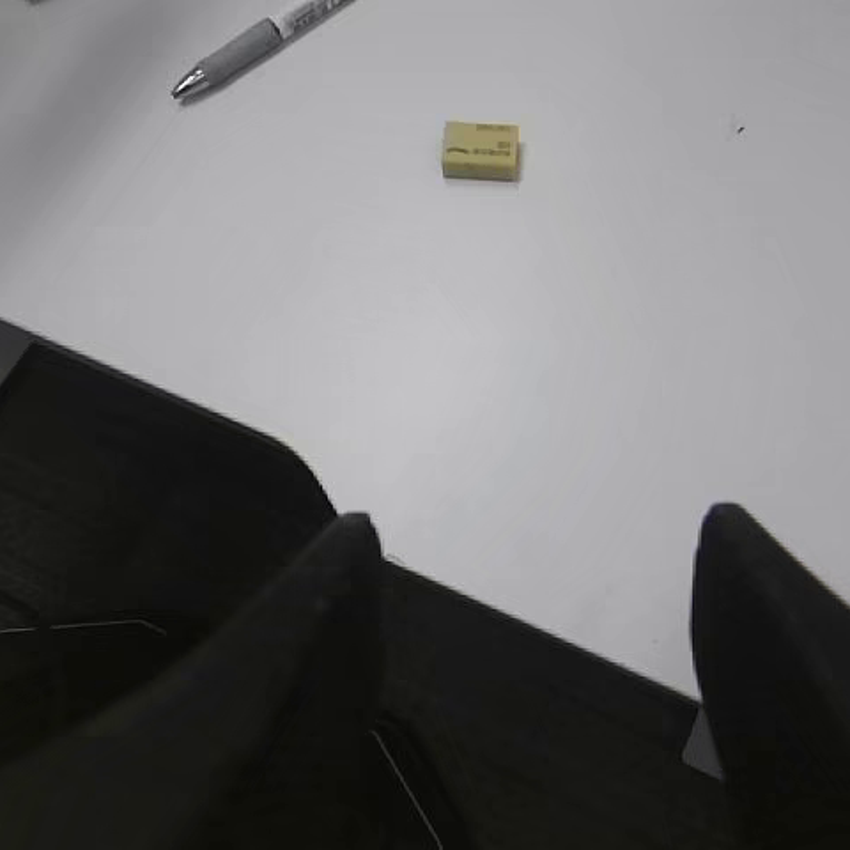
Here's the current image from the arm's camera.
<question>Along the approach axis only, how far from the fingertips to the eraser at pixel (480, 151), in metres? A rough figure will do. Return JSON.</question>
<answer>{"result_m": 0.27}</answer>
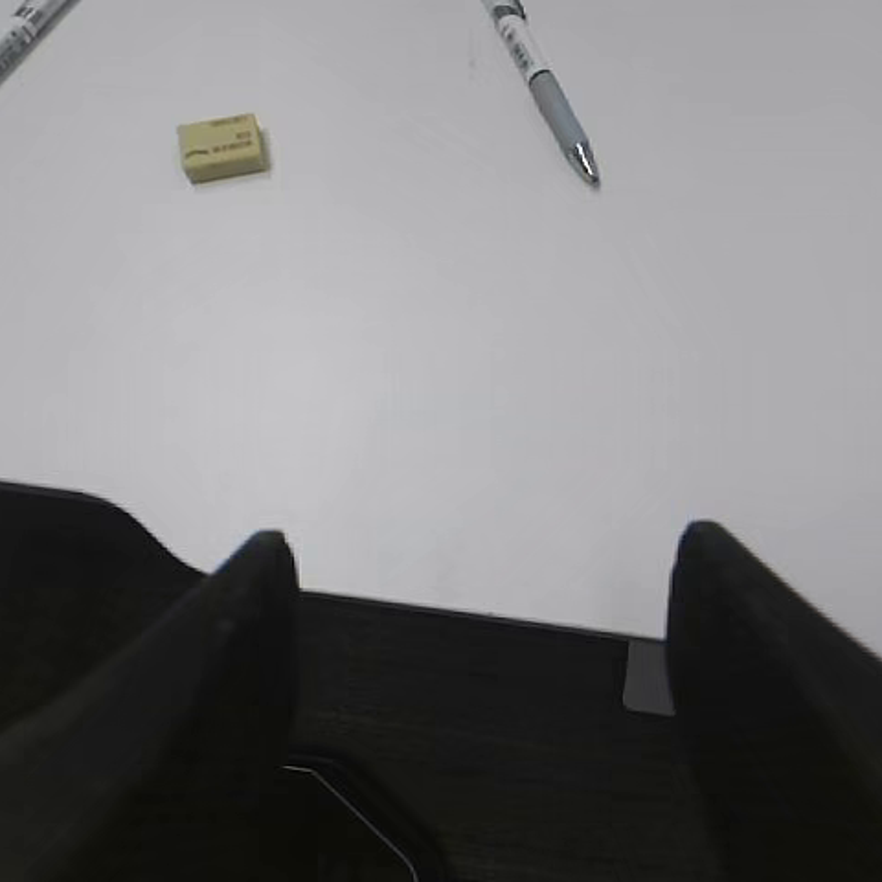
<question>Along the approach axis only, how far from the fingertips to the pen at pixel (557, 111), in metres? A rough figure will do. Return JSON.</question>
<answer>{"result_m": 0.29}</answer>
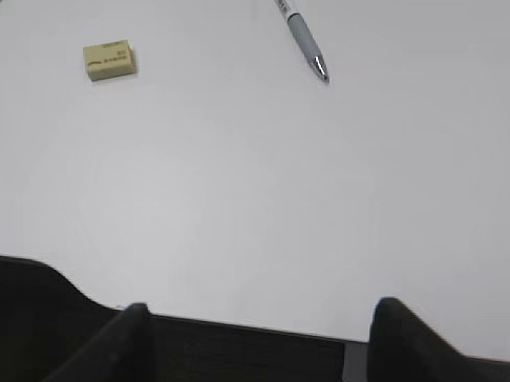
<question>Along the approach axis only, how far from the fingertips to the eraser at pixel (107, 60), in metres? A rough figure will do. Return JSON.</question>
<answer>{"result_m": 0.28}</answer>
